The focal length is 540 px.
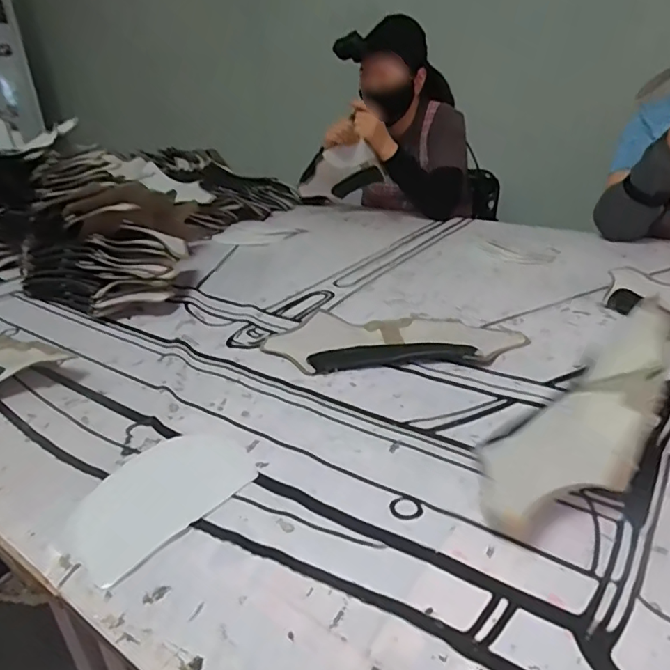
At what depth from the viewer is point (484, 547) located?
0.45 meters

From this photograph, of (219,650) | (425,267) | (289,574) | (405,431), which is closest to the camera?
(219,650)

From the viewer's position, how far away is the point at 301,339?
78.2cm

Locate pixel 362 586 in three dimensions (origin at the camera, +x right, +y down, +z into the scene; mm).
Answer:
(22, 199, 429)

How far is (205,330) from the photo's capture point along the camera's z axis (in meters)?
0.85

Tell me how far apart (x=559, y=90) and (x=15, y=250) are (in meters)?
2.25

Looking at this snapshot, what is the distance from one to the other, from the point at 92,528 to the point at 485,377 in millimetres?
481

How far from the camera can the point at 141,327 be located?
89.1cm

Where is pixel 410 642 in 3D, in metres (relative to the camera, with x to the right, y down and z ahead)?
(0.054, 0.220, 0.386)

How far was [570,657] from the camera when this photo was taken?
0.37 meters

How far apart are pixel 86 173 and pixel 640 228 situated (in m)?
1.08

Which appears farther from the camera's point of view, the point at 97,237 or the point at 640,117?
the point at 640,117

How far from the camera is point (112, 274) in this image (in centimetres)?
92.3

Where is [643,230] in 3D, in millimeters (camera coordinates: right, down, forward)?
(617, -208, 1081)

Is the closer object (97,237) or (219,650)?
(219,650)

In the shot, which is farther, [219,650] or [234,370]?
[234,370]

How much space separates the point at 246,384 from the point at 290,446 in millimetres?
152

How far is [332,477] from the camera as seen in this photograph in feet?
1.81

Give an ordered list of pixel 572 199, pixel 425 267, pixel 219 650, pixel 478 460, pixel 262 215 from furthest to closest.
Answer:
pixel 572 199
pixel 262 215
pixel 425 267
pixel 478 460
pixel 219 650

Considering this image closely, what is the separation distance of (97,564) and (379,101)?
1.28 metres

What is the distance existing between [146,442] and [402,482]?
0.942ft

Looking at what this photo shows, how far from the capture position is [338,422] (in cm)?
63.2

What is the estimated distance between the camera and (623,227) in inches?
42.60
